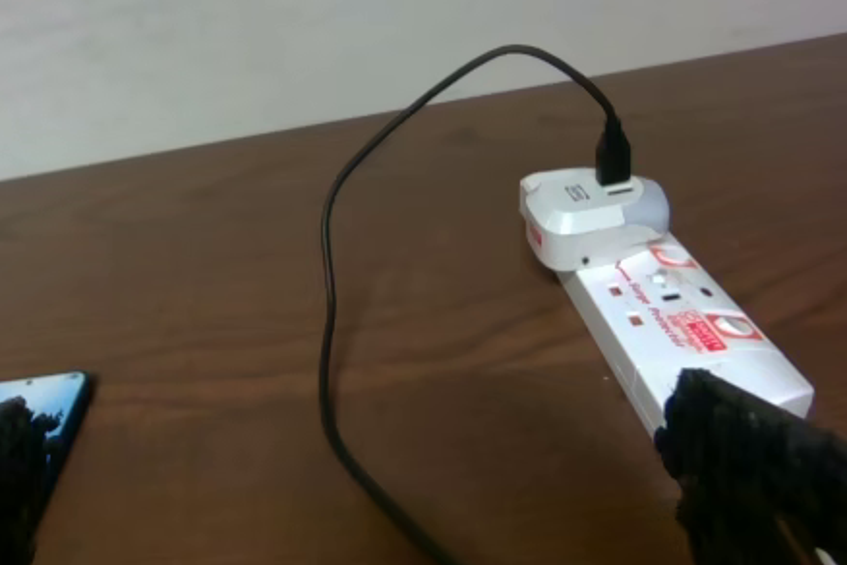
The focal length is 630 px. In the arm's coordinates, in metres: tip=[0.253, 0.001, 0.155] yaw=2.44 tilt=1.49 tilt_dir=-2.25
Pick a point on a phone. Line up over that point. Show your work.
Phone: at (55, 393)
Where the gripper would land: below the image
Offset right in the image ≈ -0.182 m
Offset up in the image ≈ 0.184 m
Image right, in the arm's axes = (cos(yaw), sin(yaw)) = (cos(2.44), sin(2.44)) = (-0.764, 0.645)
Image up, in the arm's axes = (-sin(yaw), cos(yaw)) = (-0.645, -0.764)
Move = offset right · image right + offset up · image up = -0.182 · (-0.764, 0.645) + 0.184 · (-0.645, -0.764) = (0.020, -0.258) m
Target = tip + move = (0.253, 0.001) + (0.020, -0.258) = (0.273, -0.257) m
Length of the move = √(0.020² + (-0.258)²) = 0.259 m
Already lined up (within 0.02 m)? 0.259 ≥ 0.02, so no
